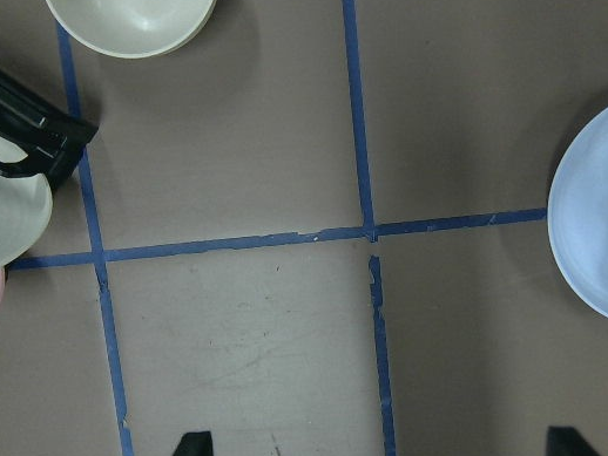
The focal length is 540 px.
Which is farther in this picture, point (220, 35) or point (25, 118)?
point (220, 35)

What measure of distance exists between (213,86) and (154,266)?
16.5cm

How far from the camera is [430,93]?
0.46m

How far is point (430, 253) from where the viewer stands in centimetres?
46.9

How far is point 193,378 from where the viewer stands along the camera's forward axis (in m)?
0.49

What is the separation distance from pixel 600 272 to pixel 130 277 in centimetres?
41.0

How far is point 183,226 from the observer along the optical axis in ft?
1.58

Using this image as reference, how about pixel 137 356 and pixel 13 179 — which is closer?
pixel 13 179

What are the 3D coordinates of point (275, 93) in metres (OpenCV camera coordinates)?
(-0.024, -0.114, 0.466)

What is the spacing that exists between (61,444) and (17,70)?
1.106ft

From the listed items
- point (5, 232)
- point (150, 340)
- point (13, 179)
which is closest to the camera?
point (5, 232)

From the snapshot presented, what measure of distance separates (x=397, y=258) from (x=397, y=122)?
0.12 m

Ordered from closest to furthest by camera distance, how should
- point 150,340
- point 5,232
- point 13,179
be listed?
1. point 5,232
2. point 13,179
3. point 150,340

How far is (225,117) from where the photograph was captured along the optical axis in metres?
0.47

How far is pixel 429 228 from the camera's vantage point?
1.534ft

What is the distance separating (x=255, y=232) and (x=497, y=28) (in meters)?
0.27

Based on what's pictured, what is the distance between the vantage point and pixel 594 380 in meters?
0.47

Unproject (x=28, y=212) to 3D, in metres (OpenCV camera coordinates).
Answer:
(-0.219, -0.012, 0.447)

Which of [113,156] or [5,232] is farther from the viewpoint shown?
[113,156]

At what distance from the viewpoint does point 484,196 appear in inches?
18.20

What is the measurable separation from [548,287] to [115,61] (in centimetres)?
42.0

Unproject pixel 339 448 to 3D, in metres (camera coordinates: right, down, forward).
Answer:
(0.033, 0.202, 0.491)

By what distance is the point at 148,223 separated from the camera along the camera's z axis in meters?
0.48
